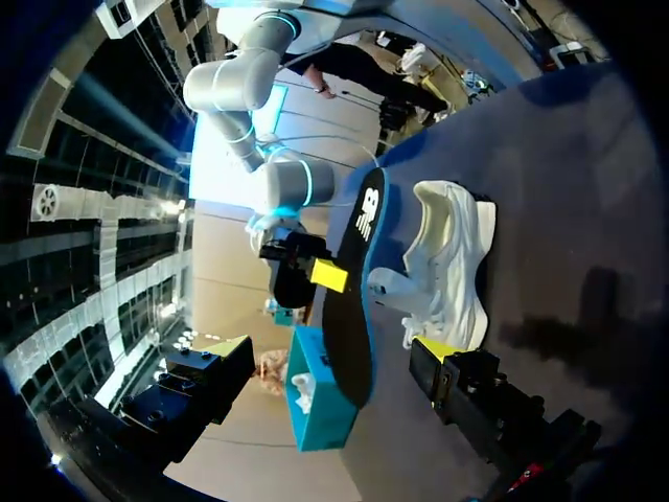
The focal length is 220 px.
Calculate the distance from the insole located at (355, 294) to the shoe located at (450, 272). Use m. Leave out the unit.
0.13
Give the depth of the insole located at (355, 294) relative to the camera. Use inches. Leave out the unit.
8
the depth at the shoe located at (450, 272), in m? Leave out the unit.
0.24
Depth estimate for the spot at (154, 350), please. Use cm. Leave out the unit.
470
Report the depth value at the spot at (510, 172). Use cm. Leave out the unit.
23
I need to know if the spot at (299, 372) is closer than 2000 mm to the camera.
Yes
